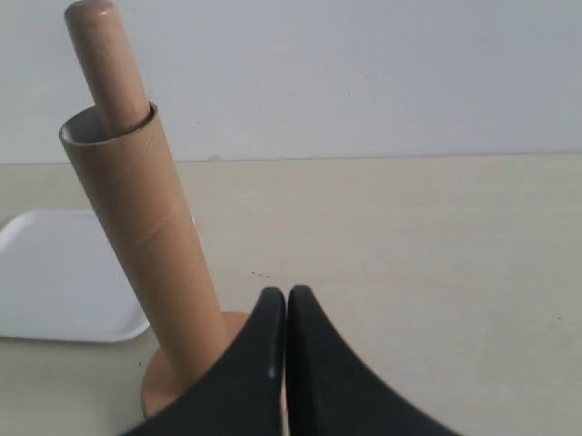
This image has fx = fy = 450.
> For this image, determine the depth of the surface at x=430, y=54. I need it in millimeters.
557 millimeters
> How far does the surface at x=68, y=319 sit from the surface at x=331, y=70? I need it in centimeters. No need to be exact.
43 centimeters
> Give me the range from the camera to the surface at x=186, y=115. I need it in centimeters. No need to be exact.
66 centimeters
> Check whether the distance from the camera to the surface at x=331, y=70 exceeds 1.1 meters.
no
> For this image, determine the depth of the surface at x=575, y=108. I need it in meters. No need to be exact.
0.58 meters
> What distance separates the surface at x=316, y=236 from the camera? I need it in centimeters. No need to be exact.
54 centimeters
